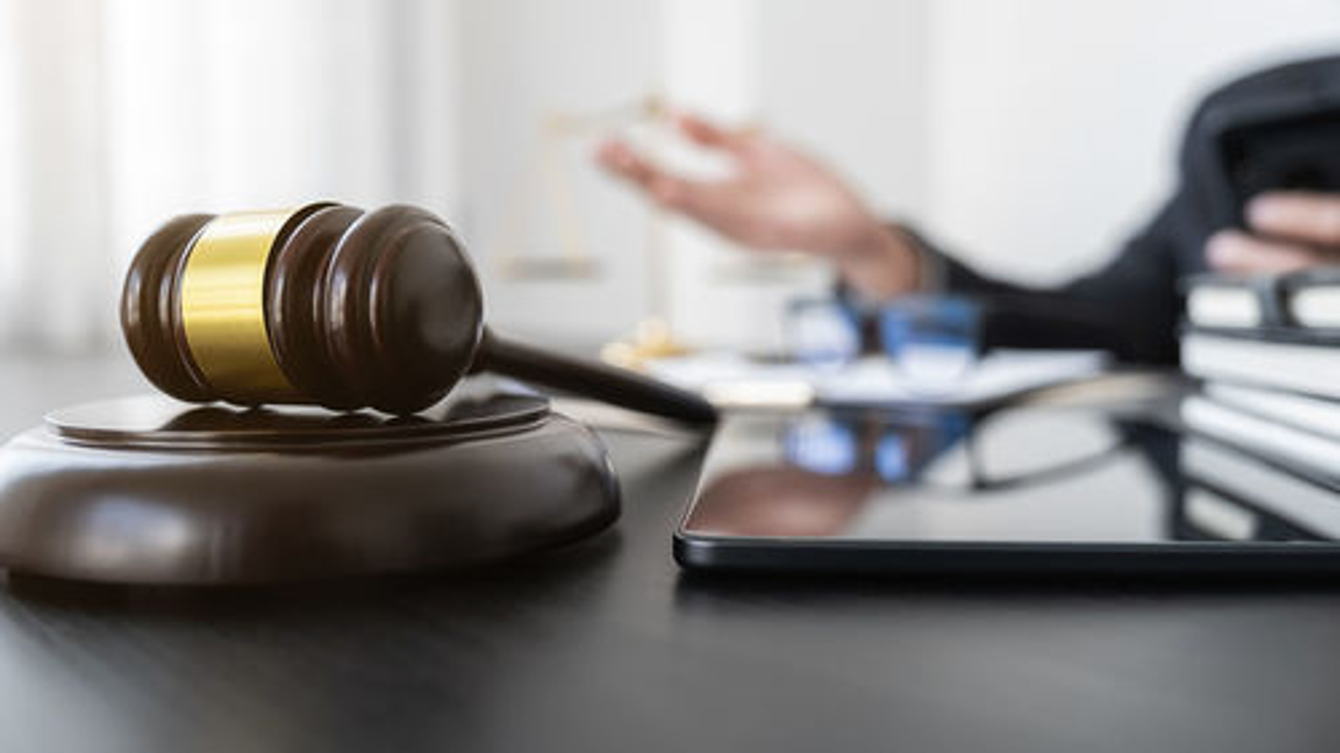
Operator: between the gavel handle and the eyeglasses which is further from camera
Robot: The eyeglasses
